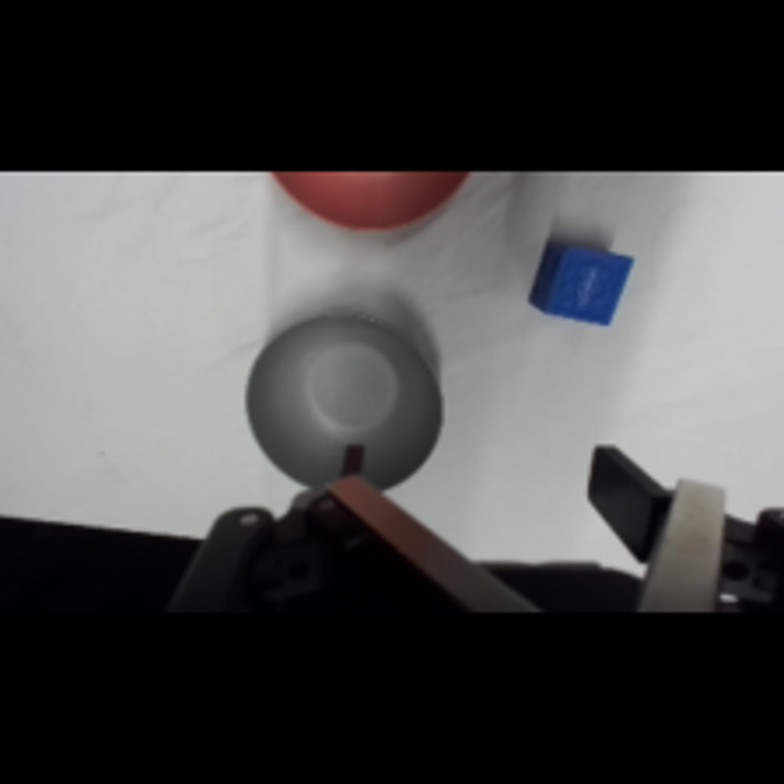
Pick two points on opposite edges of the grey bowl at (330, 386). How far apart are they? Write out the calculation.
True size ≈ 17.2 cm
Opposite edges: (249, 396), (441, 406)
Size in the image = √((441 − 249)² + (406 − 396)²) = 192 px
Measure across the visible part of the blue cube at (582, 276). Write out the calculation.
True size ≈ 5.0 cm
Opposite edges: (575, 315), (588, 250)
Size in the image = √((588 − 575)² + (315 − 250)²) = 66 px
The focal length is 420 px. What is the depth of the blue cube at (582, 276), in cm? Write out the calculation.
Depth = focal length × true size ÷ size in the image = 420 × 5.0 ÷ 66 = 31.8 cm
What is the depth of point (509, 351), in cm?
40.2
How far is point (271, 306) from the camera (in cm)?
39.7
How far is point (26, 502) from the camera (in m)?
0.485
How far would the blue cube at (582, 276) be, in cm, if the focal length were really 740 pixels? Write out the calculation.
Depth = focal length × true size ÷ size in the image = 740 × 5.0 ÷ 66 = 56.1 cm
